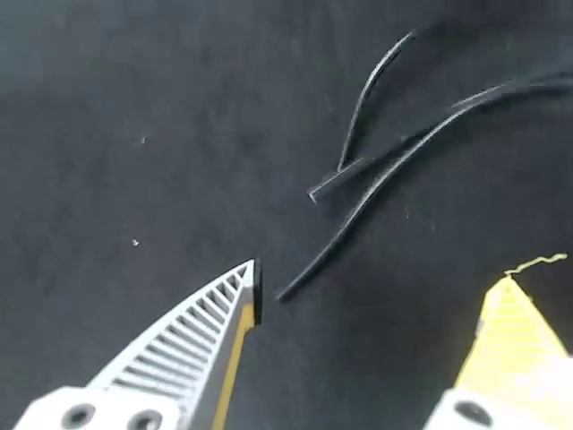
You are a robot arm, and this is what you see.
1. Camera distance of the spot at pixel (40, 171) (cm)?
21.5 cm
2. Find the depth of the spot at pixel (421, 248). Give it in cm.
15.0 cm
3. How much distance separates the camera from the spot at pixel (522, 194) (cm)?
14.5 cm
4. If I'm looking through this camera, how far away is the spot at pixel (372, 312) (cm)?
14.9 cm
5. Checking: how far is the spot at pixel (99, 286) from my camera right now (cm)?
18.6 cm
